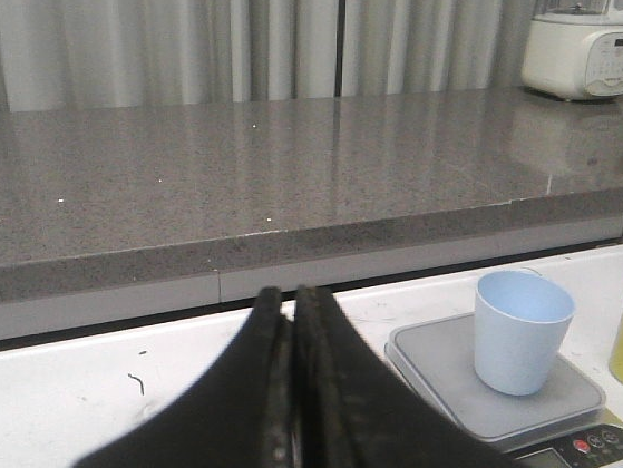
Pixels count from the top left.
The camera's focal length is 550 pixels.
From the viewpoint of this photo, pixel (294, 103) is 1.176 m away.
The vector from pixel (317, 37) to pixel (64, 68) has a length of 0.527 m.
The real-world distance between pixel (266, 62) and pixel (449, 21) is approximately 0.438 m.
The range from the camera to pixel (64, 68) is 1.063 m.
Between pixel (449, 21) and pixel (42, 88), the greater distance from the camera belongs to pixel (449, 21).
